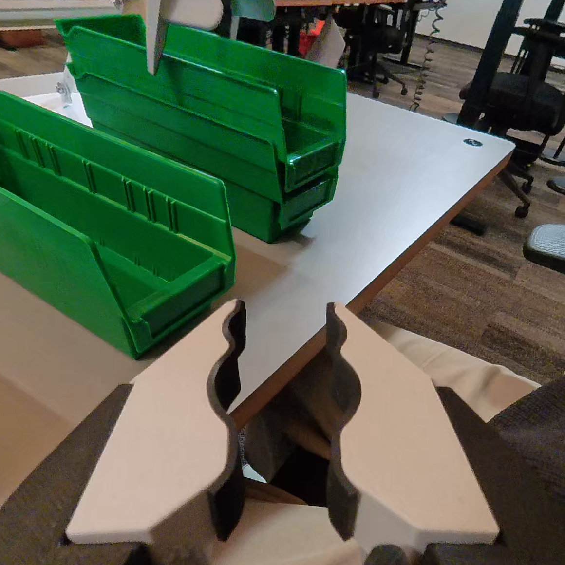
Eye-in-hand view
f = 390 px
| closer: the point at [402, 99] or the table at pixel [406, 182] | the table at pixel [406, 182] |
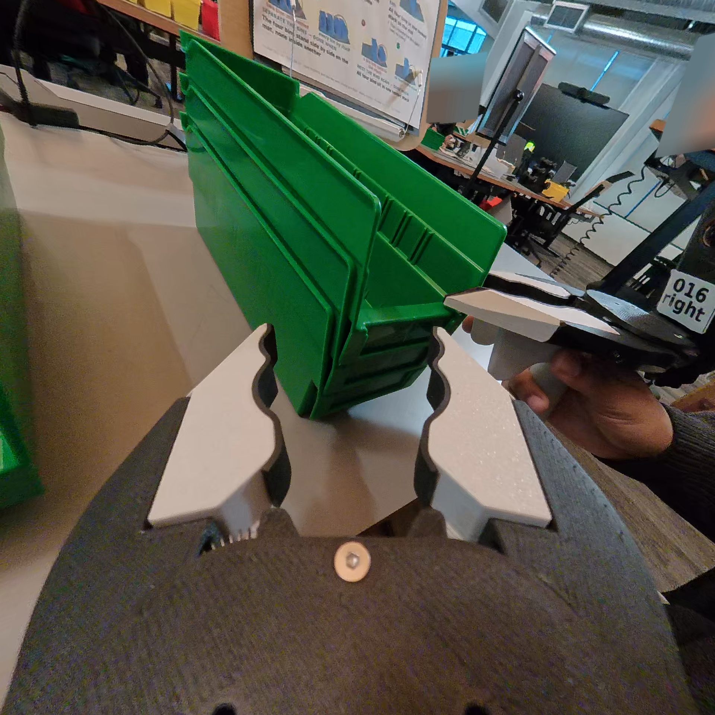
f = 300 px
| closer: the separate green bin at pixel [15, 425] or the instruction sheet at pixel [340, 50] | the separate green bin |
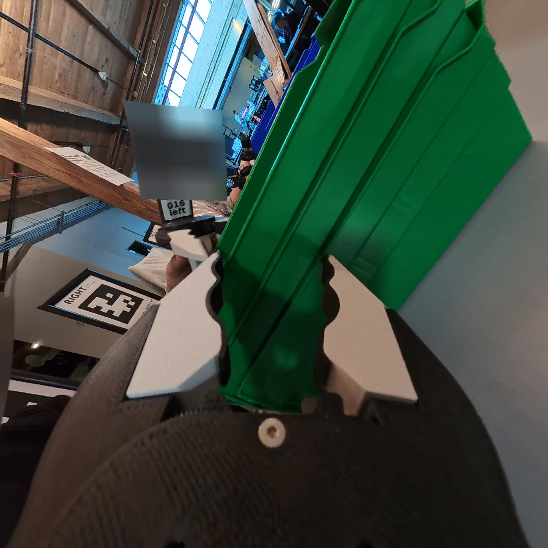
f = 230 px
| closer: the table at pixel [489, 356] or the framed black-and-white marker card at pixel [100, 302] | the table |
